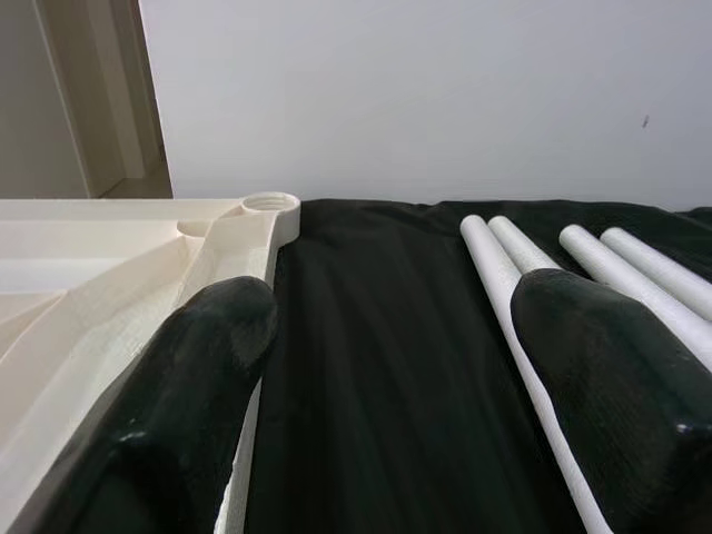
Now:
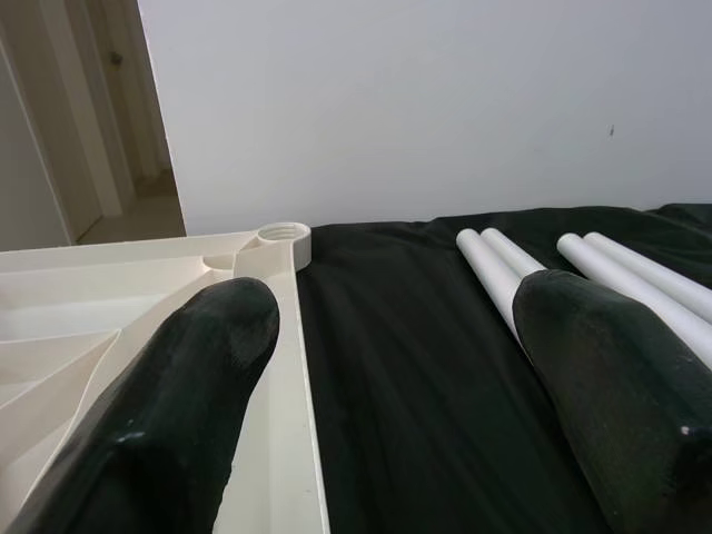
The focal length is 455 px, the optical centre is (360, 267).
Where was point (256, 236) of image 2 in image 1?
[240, 204]
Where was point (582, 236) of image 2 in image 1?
[599, 232]
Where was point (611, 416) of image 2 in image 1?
on the gripper
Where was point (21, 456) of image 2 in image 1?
out of view
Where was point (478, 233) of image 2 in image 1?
[486, 221]
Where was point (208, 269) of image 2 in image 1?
[179, 235]
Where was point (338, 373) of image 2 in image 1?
[298, 362]
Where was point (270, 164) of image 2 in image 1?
[265, 128]
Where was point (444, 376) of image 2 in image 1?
[416, 377]
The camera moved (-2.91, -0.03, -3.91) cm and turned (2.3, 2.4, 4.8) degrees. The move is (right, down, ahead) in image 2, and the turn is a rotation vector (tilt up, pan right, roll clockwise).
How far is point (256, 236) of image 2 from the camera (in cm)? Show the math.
In image 1: (240, 204)
Lens distortion: small
Without the rotation = (240, 204) rotated by (-2.3, -2.4, -4.8) degrees = (216, 233)
Shift in x = 216 - 256 = -40 px
Pixels from centre = 216 - 360 = -144 px
Depth = (focal length * move right - pixels from centre * move ahead) / shift = (455 * (-2.91) - (-144) * (-3.91)) / (-40) = (-1324.05 - 563.04) / (-40) = -1887.09 / (-40) = 47.2 cm
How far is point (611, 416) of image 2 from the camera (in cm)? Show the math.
In image 1: it moves with the camera, so can't triangulate
Estimated depth ~ 6.8 cm
